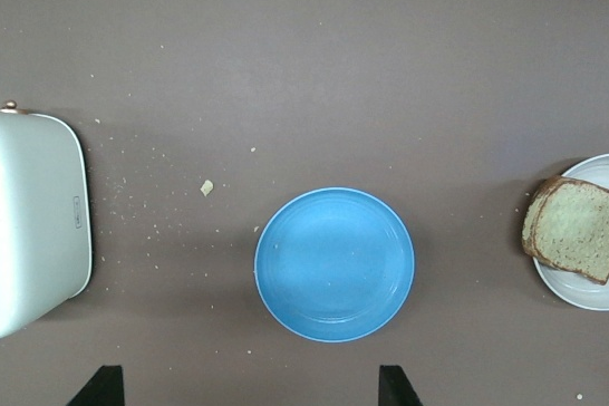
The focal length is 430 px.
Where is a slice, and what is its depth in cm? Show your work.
Pixel: (578, 222)
Edges: (562, 269), (592, 184)
Size in the image = sqrt((592 - 562)**2 + (269 - 184)**2) = 90 px
True size ~ 10.7 cm
Distance = focal length * true size / size in the image = 430 * 10.7 / 90 = 51.1 cm
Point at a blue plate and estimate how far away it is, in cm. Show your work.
Pixel: (335, 259)
Edges: (263, 300), (405, 229)
Size in the image = sqrt((405 - 263)**2 + (300 - 229)**2) = 159 px
True size ~ 19.7 cm
Distance = focal length * true size / size in the image = 430 * 19.7 / 159 = 53.3 cm
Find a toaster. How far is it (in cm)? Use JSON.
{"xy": [2, 172], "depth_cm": 38.8}
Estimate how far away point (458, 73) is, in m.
0.52
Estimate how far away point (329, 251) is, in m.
0.55
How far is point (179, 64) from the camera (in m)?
0.52
